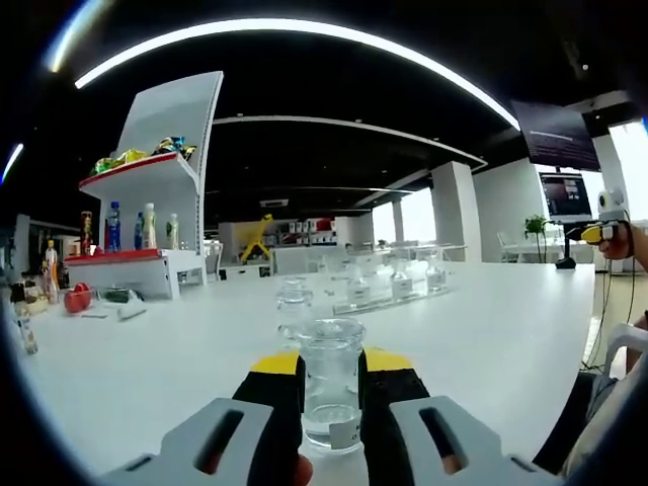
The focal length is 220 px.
> What's the depth of point (x=327, y=124) in this frame?
A. 13.7 ft B. 9.7 ft C. 6.9 ft
B
> Which sits closer to the camera, point (x=361, y=227) or point (x=419, y=332), in this frame?
A. point (x=361, y=227) B. point (x=419, y=332)
B
> Tell me how far into the scene point (x=453, y=222) sits, measured from the camera.
A. 13.2 ft B. 8.3 ft C. 5.2 ft
A
> Between point (x=353, y=353) and point (x=476, y=333), which is at greater depth?
A. point (x=476, y=333) B. point (x=353, y=353)
A
